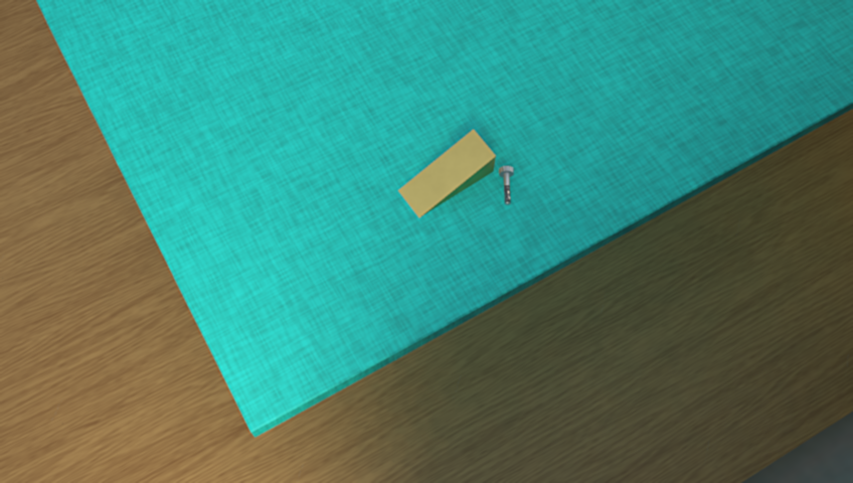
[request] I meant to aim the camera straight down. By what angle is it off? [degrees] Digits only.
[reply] 24
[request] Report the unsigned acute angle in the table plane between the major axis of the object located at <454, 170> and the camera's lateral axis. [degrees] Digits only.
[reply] 35
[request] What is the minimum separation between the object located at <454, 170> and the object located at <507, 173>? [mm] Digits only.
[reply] 6
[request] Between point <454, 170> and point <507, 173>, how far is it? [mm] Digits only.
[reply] 69
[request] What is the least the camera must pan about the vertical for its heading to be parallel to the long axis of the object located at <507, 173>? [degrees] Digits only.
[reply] 1
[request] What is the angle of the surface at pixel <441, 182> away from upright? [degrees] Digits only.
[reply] 71
